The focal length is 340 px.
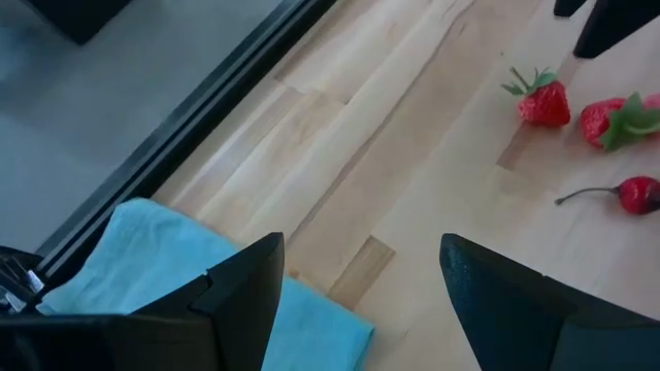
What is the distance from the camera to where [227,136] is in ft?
1.037

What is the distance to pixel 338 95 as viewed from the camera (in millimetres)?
306

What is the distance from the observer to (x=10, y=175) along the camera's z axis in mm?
1731

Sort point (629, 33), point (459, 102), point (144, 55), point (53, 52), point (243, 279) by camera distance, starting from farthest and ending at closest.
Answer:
1. point (53, 52)
2. point (144, 55)
3. point (459, 102)
4. point (629, 33)
5. point (243, 279)

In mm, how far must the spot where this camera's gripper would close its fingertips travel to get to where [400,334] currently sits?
129

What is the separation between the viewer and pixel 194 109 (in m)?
0.316

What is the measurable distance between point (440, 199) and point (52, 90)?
99.97 inches

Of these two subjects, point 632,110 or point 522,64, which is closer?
point 632,110

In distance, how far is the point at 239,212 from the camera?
276 millimetres

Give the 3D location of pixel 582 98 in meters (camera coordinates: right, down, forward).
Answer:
(0.189, -0.068, 0.250)

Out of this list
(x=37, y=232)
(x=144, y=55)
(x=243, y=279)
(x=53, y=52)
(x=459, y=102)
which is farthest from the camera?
(x=53, y=52)

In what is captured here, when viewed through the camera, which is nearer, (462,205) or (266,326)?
(266,326)

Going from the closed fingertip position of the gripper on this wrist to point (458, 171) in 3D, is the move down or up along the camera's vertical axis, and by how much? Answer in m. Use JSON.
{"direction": "up", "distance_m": 0.031}

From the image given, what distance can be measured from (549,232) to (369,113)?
161mm

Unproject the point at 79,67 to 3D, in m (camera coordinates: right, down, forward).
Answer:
(-1.538, -0.734, 2.006)

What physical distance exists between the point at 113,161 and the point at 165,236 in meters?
1.625

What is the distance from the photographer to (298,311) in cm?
22.4

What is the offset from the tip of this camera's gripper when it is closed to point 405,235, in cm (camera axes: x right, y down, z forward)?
(4.1, 1.4, 12.7)

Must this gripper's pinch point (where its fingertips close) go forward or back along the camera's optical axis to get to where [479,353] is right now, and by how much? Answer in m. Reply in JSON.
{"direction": "back", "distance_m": 0.025}

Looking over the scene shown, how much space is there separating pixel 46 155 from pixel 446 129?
7.123 ft

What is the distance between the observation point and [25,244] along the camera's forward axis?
1.503 metres

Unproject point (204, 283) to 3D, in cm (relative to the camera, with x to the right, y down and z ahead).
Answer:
(-2.7, 2.0, 7.0)

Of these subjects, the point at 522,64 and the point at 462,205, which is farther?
the point at 522,64

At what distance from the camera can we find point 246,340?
0.074 metres

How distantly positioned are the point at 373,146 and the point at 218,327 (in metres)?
0.228

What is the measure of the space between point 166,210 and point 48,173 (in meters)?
1.906

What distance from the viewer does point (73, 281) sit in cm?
26.2
